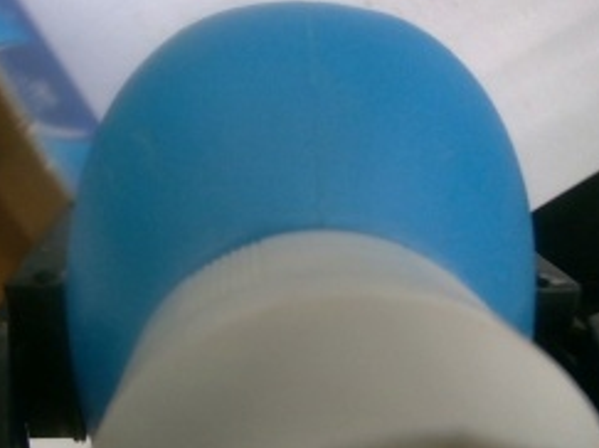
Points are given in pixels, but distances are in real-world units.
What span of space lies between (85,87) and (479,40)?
0.286m

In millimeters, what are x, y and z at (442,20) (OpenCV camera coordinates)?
(100, -145, 398)

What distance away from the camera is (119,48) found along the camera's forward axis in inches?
14.04

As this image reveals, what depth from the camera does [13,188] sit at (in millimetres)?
361

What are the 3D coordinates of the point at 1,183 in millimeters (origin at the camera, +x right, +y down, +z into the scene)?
(-216, -29, 359)

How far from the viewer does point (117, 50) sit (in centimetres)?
35.6

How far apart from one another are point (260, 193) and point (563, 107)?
16.30 inches

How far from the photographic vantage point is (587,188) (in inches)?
21.87

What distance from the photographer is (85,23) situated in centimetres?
34.8

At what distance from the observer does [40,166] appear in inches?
14.23

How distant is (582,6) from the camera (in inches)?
16.44

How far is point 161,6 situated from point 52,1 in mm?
74

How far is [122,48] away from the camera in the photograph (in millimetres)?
357
